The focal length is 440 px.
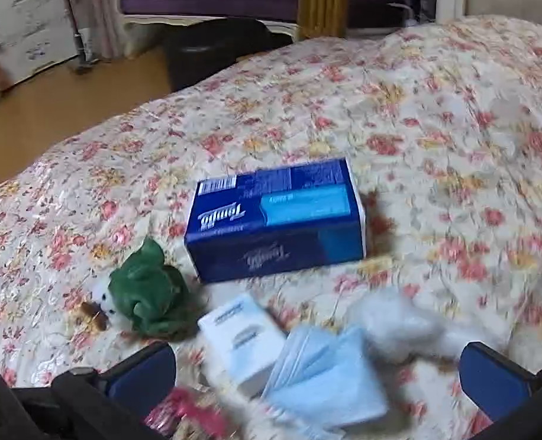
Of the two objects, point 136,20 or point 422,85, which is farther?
point 136,20

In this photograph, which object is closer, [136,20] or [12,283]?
[12,283]

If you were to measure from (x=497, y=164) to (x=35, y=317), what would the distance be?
536 mm

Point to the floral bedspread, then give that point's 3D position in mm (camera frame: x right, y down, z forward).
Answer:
(488,144), at (271, -98, 504)

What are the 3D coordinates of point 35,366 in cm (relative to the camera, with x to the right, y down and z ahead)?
(-22.6, 13.3, 36.0)

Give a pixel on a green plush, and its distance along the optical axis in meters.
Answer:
[148,292], 0.341 meters

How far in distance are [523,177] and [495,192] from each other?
0.06 meters

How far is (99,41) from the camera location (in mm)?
2203

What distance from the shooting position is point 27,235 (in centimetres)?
51.0

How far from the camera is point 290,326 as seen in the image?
0.35 meters

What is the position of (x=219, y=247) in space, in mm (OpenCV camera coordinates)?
(-44, 23, 377)

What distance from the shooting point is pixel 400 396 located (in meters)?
0.28

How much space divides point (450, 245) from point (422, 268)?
0.04 meters

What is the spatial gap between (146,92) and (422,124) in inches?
61.47

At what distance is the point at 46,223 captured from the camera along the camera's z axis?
0.52 m

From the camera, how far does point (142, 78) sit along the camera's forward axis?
1.99 m

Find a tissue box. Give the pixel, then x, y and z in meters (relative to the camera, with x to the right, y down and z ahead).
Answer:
(275, 221), at (0.004, 0.001, 0.367)

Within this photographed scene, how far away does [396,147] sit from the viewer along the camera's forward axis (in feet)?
1.72

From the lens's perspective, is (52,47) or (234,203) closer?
(234,203)

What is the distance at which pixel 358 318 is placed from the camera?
286mm
